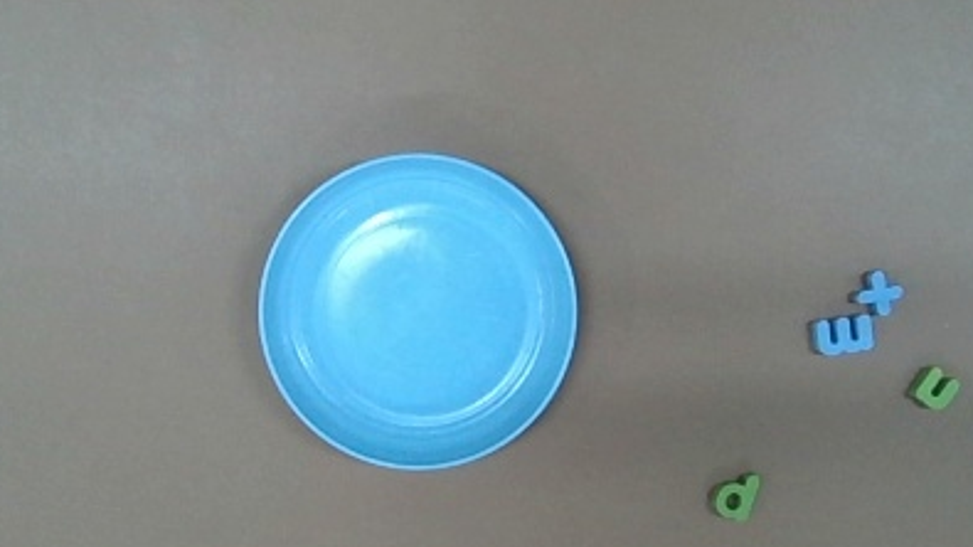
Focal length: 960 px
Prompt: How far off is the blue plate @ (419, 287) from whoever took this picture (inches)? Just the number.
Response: 24.3

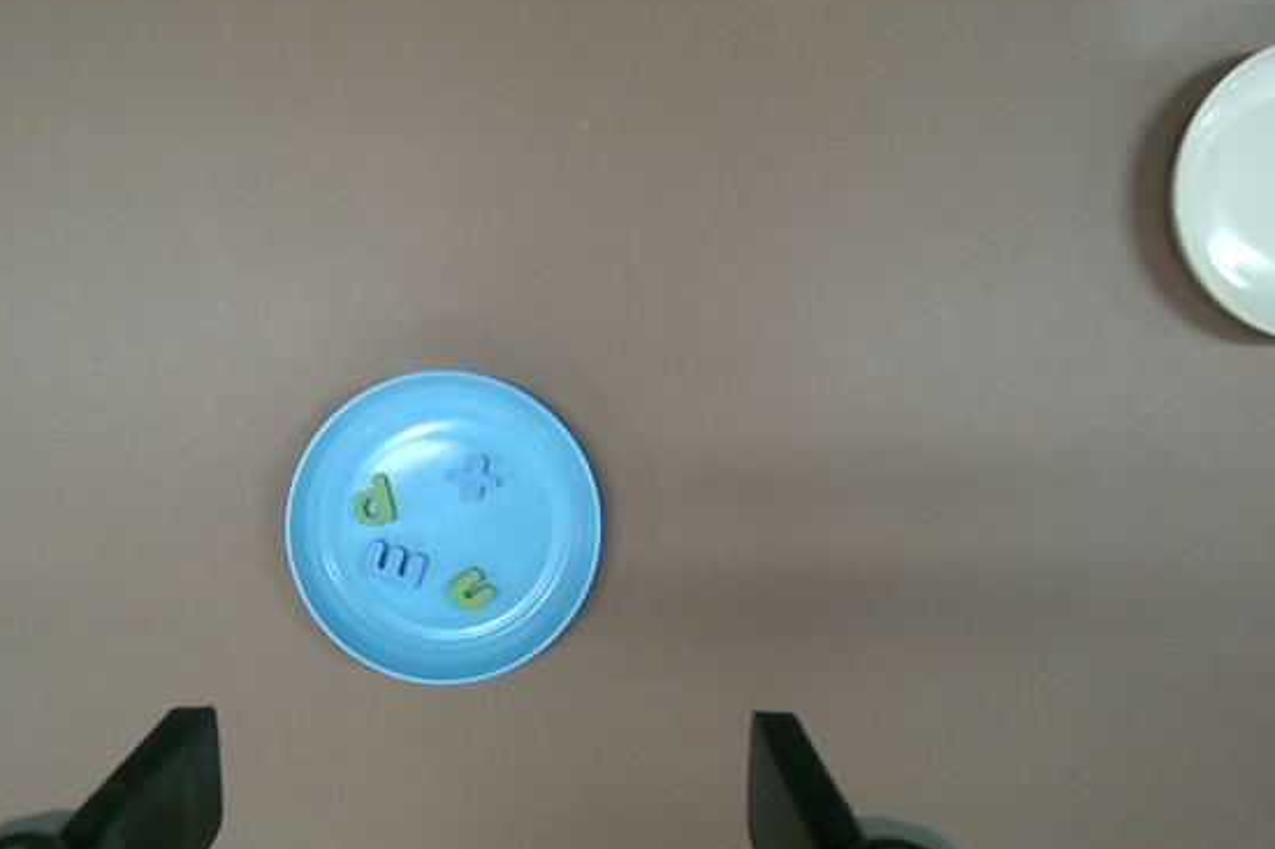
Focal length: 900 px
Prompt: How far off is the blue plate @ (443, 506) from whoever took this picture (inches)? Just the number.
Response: 23.2

